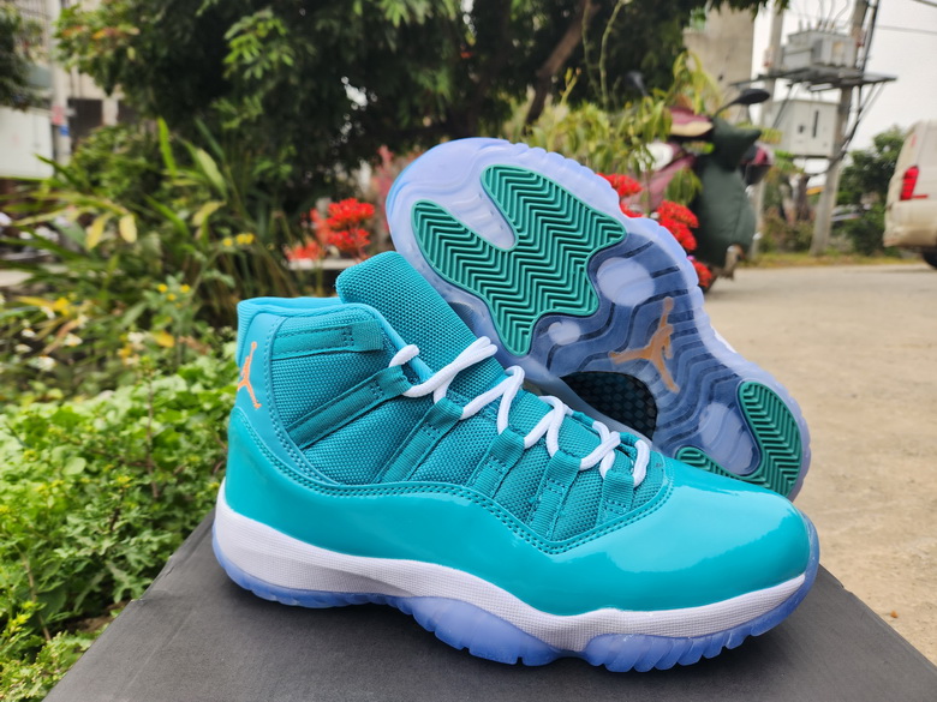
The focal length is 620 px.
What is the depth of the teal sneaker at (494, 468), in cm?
29.5
